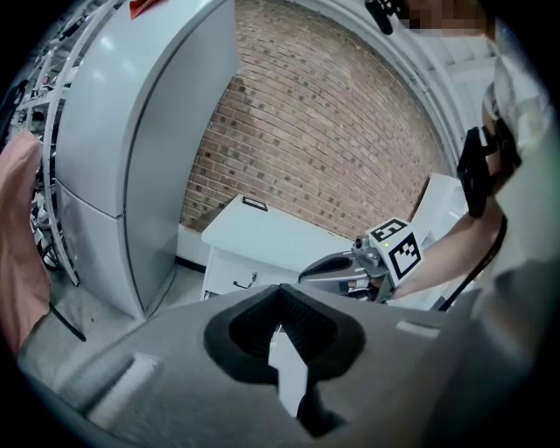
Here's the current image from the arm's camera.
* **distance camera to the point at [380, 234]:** 17.5 centimetres
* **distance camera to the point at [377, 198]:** 106.0 centimetres
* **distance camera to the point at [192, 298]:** 74.9 centimetres
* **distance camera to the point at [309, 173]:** 88.2 centimetres
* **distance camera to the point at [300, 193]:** 92.6 centimetres
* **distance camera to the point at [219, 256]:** 39.8 centimetres
